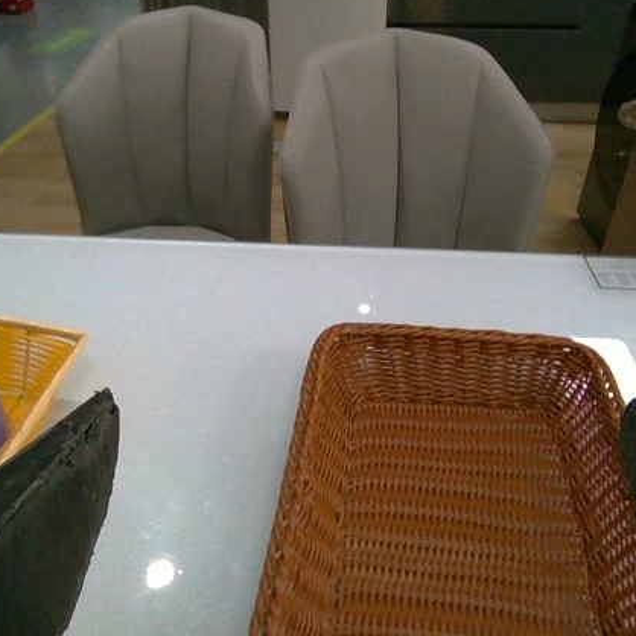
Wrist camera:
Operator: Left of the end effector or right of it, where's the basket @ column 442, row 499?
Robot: right
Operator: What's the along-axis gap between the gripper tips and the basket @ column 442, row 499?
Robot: around 0.252 meters
